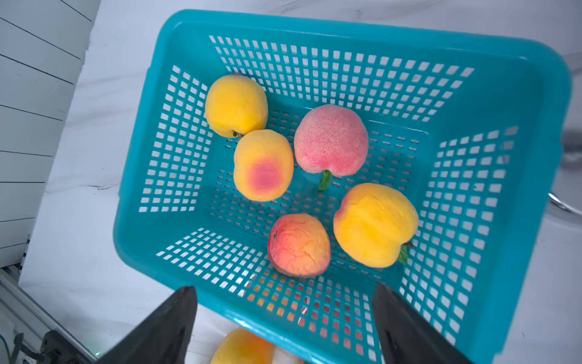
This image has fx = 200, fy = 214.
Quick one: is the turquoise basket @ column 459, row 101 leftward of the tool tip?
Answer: No
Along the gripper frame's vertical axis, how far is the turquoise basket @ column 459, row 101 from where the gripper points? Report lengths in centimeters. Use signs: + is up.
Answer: 6.6
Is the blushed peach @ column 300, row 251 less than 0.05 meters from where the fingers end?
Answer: No
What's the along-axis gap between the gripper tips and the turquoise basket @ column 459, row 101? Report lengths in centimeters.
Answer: 13.6
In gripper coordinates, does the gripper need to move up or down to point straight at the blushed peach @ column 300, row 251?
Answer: down
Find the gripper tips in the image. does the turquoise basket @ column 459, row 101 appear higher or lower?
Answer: Higher
